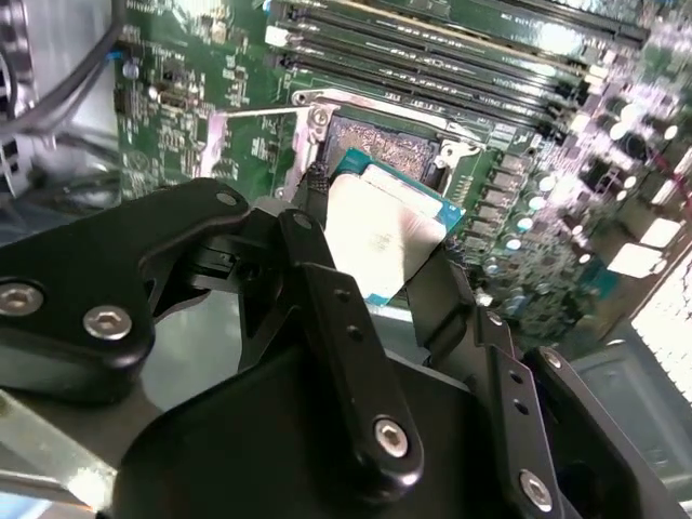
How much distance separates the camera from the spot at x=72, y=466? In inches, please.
2.3 inches from the camera.
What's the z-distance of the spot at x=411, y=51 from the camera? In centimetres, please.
Close to 20.3 centimetres.
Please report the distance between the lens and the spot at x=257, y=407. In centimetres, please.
About 6.4 centimetres from the camera.
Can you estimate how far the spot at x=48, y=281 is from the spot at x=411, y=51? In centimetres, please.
19.0 centimetres or so.
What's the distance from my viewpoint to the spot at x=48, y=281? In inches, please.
Depth: 2.4 inches.
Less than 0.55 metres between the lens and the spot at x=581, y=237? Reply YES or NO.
YES.
